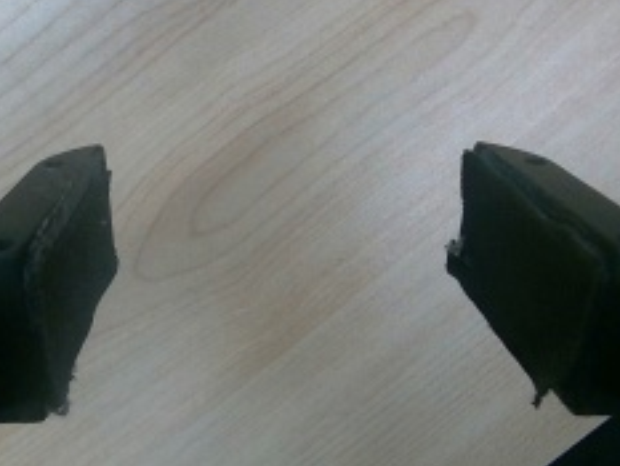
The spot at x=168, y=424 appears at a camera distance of 181 mm.
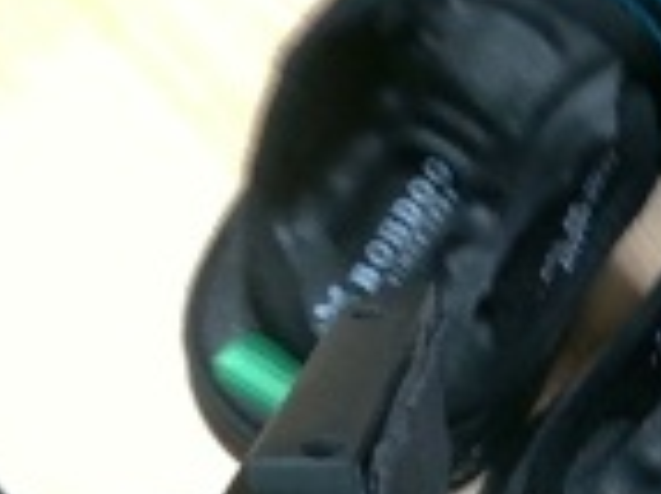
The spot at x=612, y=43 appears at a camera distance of 162 mm.
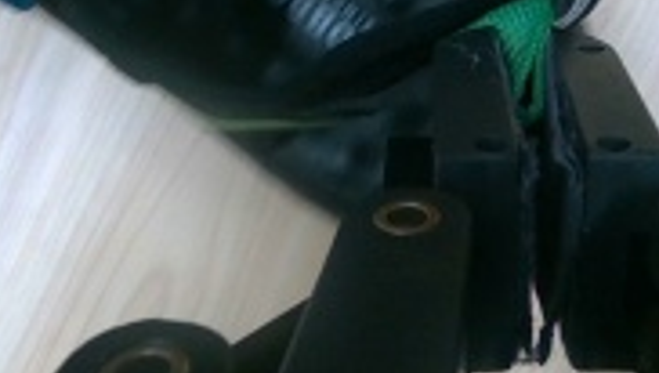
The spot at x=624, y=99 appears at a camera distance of 95 mm.
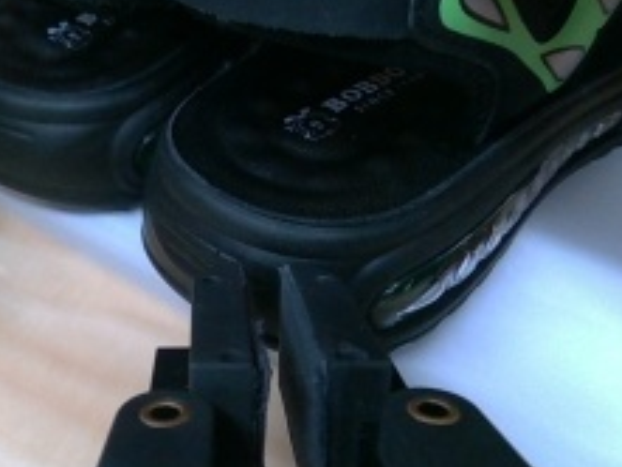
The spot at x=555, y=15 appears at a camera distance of 93 mm.
